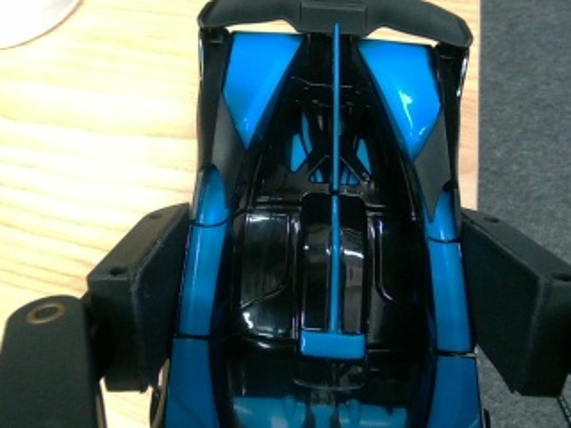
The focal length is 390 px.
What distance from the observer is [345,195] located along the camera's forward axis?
0.09 meters

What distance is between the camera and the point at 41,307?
0.06m

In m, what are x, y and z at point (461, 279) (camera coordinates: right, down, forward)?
(0.037, 0.014, 0.083)

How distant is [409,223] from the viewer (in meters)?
0.09

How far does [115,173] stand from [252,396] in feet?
0.35

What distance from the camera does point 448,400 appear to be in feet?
0.25

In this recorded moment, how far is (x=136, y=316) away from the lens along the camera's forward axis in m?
0.07

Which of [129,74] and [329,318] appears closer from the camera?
[329,318]

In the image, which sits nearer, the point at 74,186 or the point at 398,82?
the point at 398,82

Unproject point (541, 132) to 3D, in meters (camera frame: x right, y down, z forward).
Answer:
(0.562, -0.178, 0.858)

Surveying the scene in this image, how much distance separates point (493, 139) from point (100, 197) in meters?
0.90

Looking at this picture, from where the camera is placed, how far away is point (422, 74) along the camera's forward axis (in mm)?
91

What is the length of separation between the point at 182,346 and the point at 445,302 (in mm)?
55

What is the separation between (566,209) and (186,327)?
93.3cm

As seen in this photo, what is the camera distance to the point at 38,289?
0.437 feet

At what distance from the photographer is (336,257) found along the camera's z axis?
0.08 meters

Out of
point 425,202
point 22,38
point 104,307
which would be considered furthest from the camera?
point 22,38
